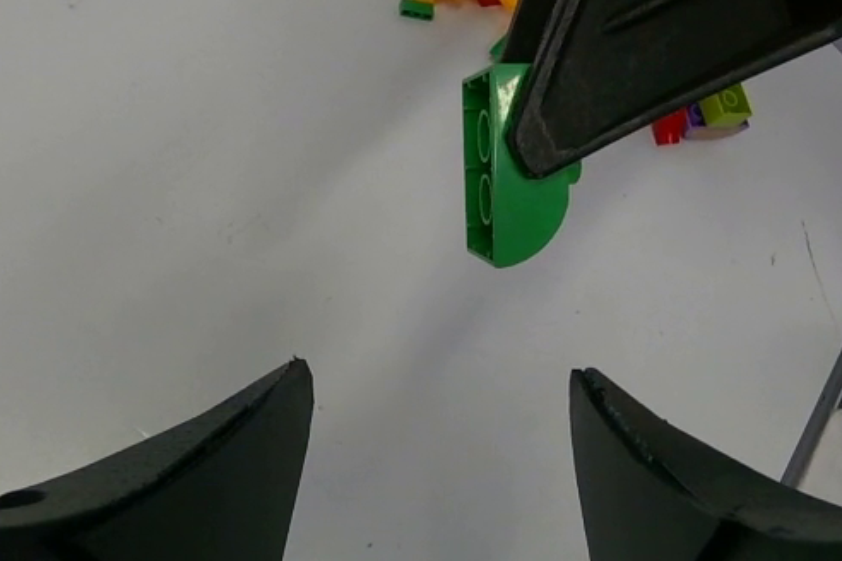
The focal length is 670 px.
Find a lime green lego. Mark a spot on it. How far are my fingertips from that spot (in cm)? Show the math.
Where the fingertips would meet: pixel (438, 378), depth: about 14.9 cm
Lime green lego: pixel (728, 110), depth: about 51.4 cm
Ahead = object depth - fingertip depth = 51.4 - 14.9 = 36.5 cm
Right of the fingertips: about 20.9 cm
Down from the fingertips: about -16.3 cm
Straight-line distance = sqrt(ahead^2 + right^2 + down^2) = sqrt(36.5^2 + 20.9^2 + (-16.3)^2) = 45.1 cm
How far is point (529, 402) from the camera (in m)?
0.424
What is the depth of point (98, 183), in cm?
36.7
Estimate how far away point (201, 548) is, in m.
0.091
